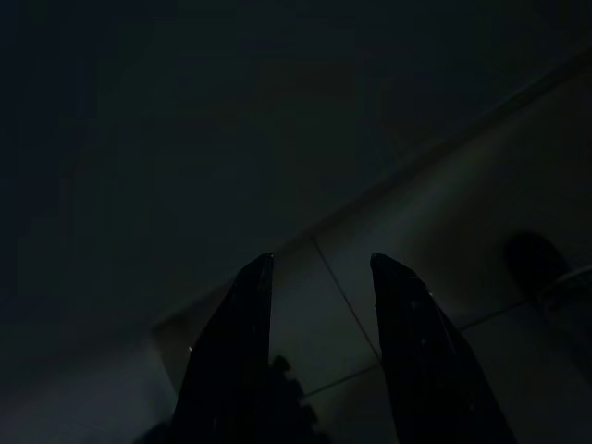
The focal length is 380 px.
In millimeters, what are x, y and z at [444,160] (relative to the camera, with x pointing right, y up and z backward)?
(243, 101, -628)

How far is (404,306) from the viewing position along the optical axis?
0.274ft

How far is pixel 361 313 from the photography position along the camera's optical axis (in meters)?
0.722

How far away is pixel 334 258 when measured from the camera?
0.739m

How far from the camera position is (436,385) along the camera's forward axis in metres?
0.068

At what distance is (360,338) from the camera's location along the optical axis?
72.5 centimetres

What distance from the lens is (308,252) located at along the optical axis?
759 mm

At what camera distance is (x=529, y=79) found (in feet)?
1.826

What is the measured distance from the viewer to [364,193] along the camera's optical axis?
687mm

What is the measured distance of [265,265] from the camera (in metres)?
0.103
